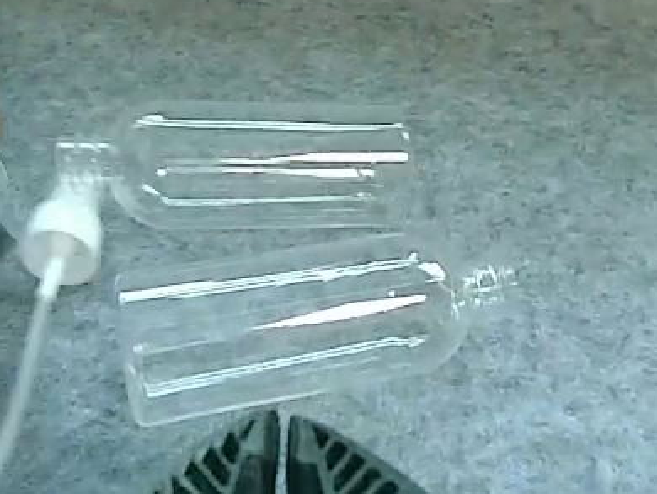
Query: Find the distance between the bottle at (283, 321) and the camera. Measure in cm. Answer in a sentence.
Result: The bottle at (283, 321) appears at a camera distance of 23.6 cm.
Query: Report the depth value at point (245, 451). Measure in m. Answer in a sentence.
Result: Point (245, 451) sits 0.118 m from the camera.
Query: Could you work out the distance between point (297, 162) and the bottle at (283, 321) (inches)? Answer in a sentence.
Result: The bottle at (283, 321) lies at a distance from point (297, 162) of about 3.0 in.
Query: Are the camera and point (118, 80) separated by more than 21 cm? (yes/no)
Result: Yes.
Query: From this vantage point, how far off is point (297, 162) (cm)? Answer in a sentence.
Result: Point (297, 162) appears at a camera distance of 29.0 cm.
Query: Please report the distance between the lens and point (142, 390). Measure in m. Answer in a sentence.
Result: From the viewpoint of this photo, point (142, 390) is 0.217 m away.
